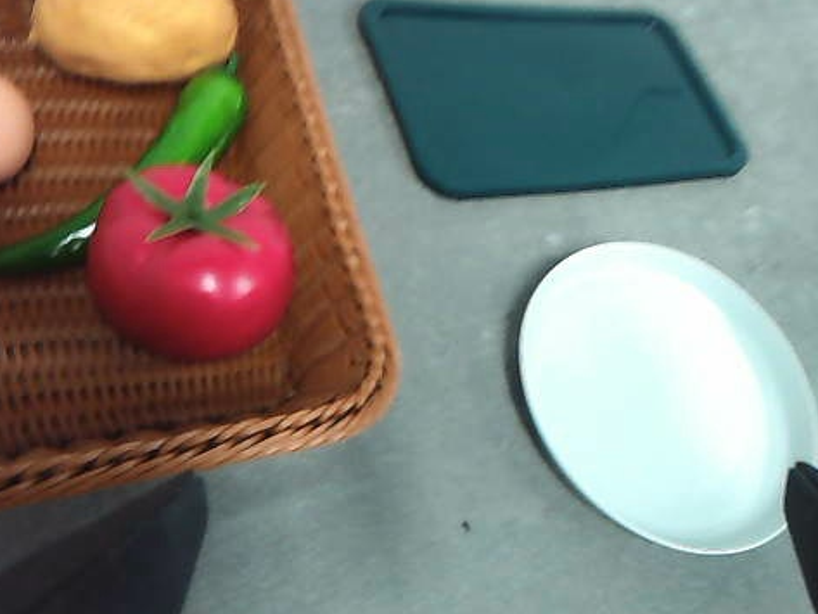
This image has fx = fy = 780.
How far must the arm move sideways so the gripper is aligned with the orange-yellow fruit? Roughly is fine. left by 0.17 meters
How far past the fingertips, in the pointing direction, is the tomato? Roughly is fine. 0.18 meters
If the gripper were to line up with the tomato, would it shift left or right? left
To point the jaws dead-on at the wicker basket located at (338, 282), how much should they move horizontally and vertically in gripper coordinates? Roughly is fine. left by 0.07 meters, then down by 0.05 meters
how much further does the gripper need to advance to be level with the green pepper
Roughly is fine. 0.28 meters
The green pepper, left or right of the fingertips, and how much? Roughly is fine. left by 0.15 meters
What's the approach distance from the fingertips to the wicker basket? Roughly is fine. 0.23 meters
